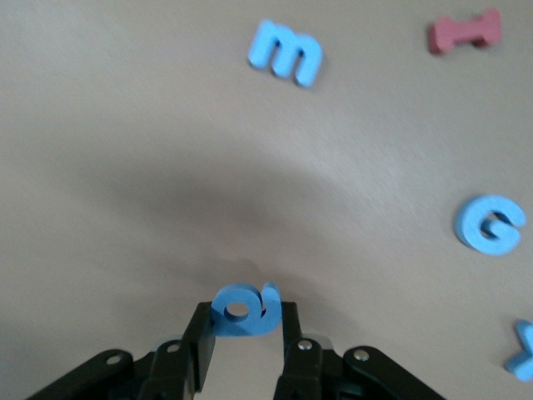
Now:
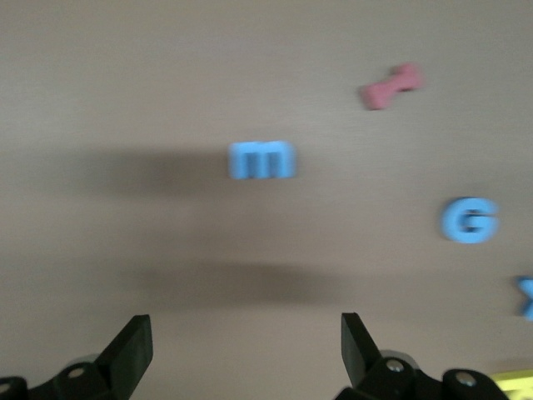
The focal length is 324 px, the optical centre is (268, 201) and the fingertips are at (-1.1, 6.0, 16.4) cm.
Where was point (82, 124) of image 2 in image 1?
out of view
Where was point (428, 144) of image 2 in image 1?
[477, 117]
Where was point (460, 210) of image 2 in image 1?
[485, 209]
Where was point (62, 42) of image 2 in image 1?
out of view
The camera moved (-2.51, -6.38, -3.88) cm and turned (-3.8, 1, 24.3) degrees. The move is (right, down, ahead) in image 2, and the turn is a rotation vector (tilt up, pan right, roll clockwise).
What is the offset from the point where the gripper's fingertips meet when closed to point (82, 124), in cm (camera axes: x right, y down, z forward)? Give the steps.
In image 1: out of view, so can't triangulate
Depth ≈ 21.0 cm
Right of the camera = (x - centre x) × depth / focal length = (82 - 268) × 21.0 / 324 = -12.1 cm
Down from the camera = (y - centre y) × depth / focal length = (124 - 201) × 21.0 / 324 = -5.0 cm
From the fingertips = (right, down, depth) - fingertips = (-12.1, -5.0, 21.0) - (-1.1, 6.0, 16.4) = (-11.0, -11.0, 4.6) cm
Between the fingers? no
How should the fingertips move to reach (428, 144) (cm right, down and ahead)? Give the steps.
In image 1: (477, 117)
Lens distortion: small
Corrected for the turn = (477, 117) rotated by (3.8, -1, -24.3) degrees = (417, 16)
Parallax in y = 16 - 144 = -128 px
Pixels from centre = 16 - 201 = -185 px
Depth = (focal length × move down - pixels from centre × move ahead) / parallax = (324 × (-6.38) - (-185) × (-3.88)) / (-128) = (-2067.12 - 717.8) / (-128) = -2784.92 / (-128) = 21.8 cm
Right of the camera = (x - centre x) × depth / focal length = (428 - 268) × 21.8 / 324 = 10.8 cm
Down from the camera = (y - centre y) × depth / focal length = (144 - 201) × 21.8 / 324 = -3.8 cm
From the fingertips = (right, down, depth) - fingertips = (10.8, -3.8, 21.8) - (-1.1, 6.0, 16.4) = (11.9, -9.8, 5.4) cm
Between the fingers? no
